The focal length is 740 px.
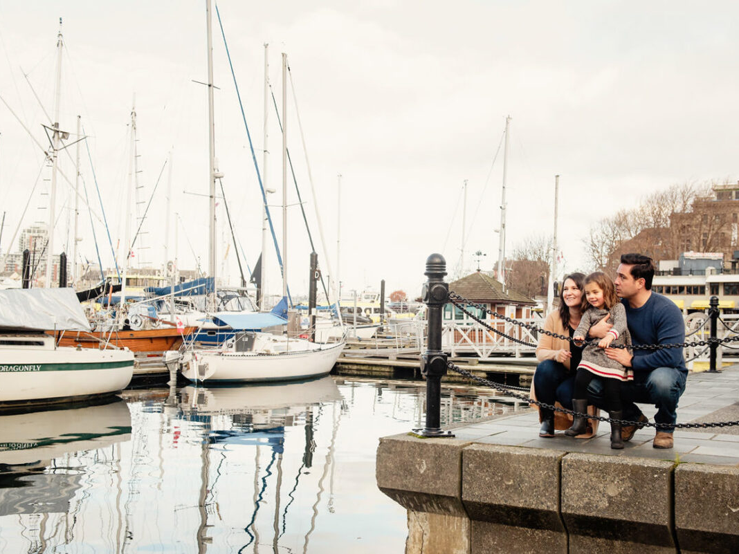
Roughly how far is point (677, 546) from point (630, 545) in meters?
0.28

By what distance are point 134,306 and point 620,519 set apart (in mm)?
32369

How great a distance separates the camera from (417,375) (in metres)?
30.7

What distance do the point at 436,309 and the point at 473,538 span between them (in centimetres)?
162

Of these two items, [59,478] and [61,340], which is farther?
[61,340]

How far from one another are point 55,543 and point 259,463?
16.1ft

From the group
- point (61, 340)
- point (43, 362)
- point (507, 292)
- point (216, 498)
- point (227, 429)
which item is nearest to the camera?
point (216, 498)

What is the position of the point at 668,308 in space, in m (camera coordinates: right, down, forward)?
(2.19, 0.23, 5.42)

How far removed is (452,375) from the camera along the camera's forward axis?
1137 inches

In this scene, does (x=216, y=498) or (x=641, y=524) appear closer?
(x=641, y=524)

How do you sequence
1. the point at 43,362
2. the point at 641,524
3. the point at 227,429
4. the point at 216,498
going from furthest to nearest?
the point at 43,362
the point at 227,429
the point at 216,498
the point at 641,524

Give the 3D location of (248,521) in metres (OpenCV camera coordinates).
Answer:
(-1.54, 3.10, 9.37)

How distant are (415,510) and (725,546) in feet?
6.61

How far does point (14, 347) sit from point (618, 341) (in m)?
18.6

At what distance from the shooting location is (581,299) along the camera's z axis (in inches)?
221

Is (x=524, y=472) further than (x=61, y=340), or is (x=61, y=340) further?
(x=61, y=340)

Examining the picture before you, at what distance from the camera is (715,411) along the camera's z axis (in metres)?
7.88

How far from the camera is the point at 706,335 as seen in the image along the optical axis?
115ft

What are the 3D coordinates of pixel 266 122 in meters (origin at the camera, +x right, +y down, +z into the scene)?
(-5.40, -8.14, 38.74)

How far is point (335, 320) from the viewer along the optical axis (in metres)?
44.5

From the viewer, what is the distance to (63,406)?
20686mm

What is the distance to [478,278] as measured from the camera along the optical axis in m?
36.9

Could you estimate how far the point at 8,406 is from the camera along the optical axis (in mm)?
19585
